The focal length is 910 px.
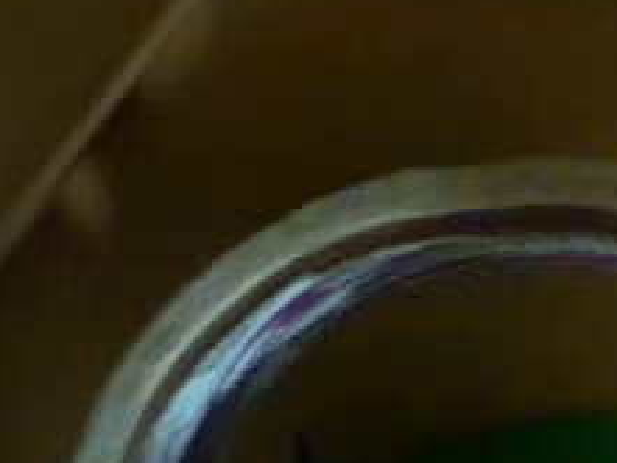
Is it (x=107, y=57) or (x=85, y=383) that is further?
(x=85, y=383)

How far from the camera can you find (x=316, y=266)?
0.132m

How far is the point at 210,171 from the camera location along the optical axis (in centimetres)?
12.8

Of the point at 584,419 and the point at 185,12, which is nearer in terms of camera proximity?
the point at 185,12

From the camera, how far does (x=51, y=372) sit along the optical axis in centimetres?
14.5

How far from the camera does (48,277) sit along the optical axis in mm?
138

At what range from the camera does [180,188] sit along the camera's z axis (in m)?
0.130

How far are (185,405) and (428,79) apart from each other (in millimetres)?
61

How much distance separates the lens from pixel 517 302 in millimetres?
134

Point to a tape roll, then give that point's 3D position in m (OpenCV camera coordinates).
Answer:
[347, 235], at (0.005, 0.000, 0.130)

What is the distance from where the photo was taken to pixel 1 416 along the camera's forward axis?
0.492 feet

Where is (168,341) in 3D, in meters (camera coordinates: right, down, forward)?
(-0.022, 0.017, 0.139)

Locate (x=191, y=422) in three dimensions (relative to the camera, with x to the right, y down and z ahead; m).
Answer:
(-0.018, 0.029, 0.141)

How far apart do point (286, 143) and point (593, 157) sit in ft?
0.125

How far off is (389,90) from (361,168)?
0.011 metres

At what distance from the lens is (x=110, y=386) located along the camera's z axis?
5.68 inches
